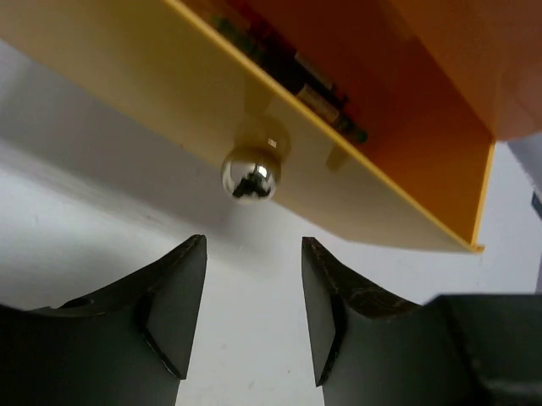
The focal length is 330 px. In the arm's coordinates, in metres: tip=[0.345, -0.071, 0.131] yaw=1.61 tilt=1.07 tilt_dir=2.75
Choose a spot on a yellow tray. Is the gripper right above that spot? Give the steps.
Yellow tray: at (127, 93)
Going straight down, the gripper lands at: (159, 233)
Gap right in the picture ≈ -0.052 m
Gap up in the picture ≈ 0.059 m
Picture right, in the arm's axes = (cos(yaw), sin(yaw)) = (cos(1.61), sin(1.61)) = (-0.039, 0.999)
Picture up, in the arm's axes = (-sin(yaw), cos(yaw)) = (-0.999, -0.039)
Move = gap right · picture right + gap up · picture up = -0.052 · (-0.039, 0.999) + 0.059 · (-0.999, -0.039) = (-0.057, -0.054) m
New position = tip + move = (0.345, -0.071) + (-0.057, -0.054) = (0.288, -0.125) m
Length of the move = √((-0.057)² + (-0.054)²) = 0.079 m
Lined up (within 0.02 m)? 0.079 ≥ 0.02, so no
